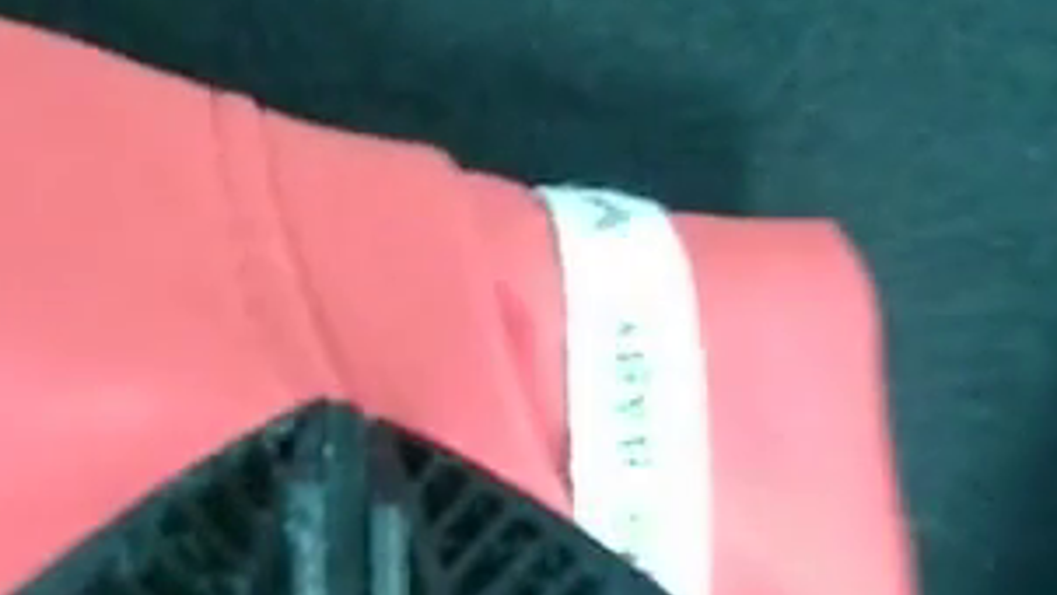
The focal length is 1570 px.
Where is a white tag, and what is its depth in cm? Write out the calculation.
Position in the image: (638, 446)
Edge pixels: (569, 407), (705, 394)
Span in the image = √((705 - 569)² + (407 - 394)²) = 137 px
True span ≈ 1.2 cm
Distance from the camera = focal length · true span / span in the image = 1570 · 1.2 / 137 = 13.8 cm
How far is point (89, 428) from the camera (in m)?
0.14
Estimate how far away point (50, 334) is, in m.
0.14
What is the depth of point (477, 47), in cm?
15.6
